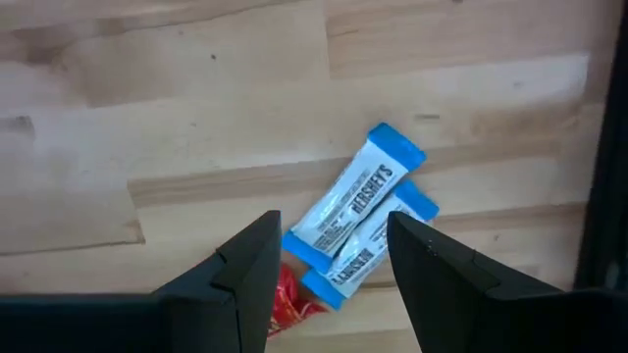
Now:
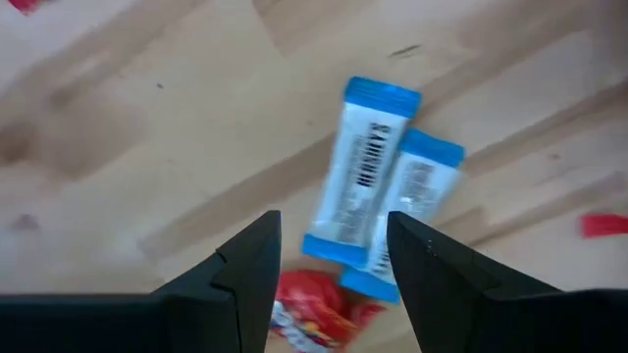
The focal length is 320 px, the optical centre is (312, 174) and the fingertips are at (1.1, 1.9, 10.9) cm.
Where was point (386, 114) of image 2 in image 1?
[394, 161]
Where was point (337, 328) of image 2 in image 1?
[285, 317]
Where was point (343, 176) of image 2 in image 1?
[341, 196]
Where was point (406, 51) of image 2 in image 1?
[428, 117]
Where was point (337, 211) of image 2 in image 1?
[323, 222]
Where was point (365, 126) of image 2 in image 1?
[375, 165]
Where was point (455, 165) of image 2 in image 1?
[427, 219]
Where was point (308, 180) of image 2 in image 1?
[310, 187]
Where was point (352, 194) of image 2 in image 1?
[341, 213]
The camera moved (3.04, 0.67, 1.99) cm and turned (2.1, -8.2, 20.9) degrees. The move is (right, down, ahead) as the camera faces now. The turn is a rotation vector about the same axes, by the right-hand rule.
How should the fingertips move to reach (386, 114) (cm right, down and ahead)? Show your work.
Match in image 1: (394, 161)
Lens distortion: small
Without the rotation = (394, 161) rotated by (-2.1, 8.2, -20.9) degrees = (435, 134)
Shift in x = 435 - 386 = 49 px
Pixels from centre = 435 - 312 = 123 px
Depth = (focal length * move right - pixels from centre * move ahead) / shift = (320 * 3.04 - 123 * 1.99) / 49 = (972.8 - 244.77) / 49 = 728.03 / 49 = 14.9 cm
Right of the camera = (x - centre x) * depth / focal length = (386 - 312) * 14.9 / 320 = 3.4 cm
Down from the camera = (y - centre y) * depth / focal length = (114 - 174) * 14.9 / 320 = -2.8 cm
Offset = (right, down, depth) - fingertips = (3.4, -2.8, 14.9) - (1.1, 1.9, 10.9) = (2.3, -4.7, 4.0) cm
Would the fingertips close on that exact spot? no
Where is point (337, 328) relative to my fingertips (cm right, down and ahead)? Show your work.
Match in image 1: (285, 317)
Lens distortion: small
Without the rotation = (285, 317) rotated by (-2.1, 8.2, -20.9) degrees = (386, 324)
Shift in x = 386 - 337 = 49 px
Pixels from centre = 386 - 312 = 74 px
Depth = (focal length * move right - pixels from centre * move ahead) / shift = (320 * 3.04 - 74 * 1.99) / 49 = (972.8 - 147.26) / 49 = 825.54 / 49 = 16.8 cm
Right of the camera = (x - centre x) * depth / focal length = (337 - 312) * 16.8 / 320 = 1.3 cm
Down from the camera = (y - centre y) * depth / focal length = (328 - 174) * 16.8 / 320 = 8.1 cm
Offset = (right, down, depth) - fingertips = (1.3, 8.1, 16.8) - (1.1, 1.9, 10.9) = (0.2, 6.2, 5.9) cm
Would the fingertips close on that exact spot? no
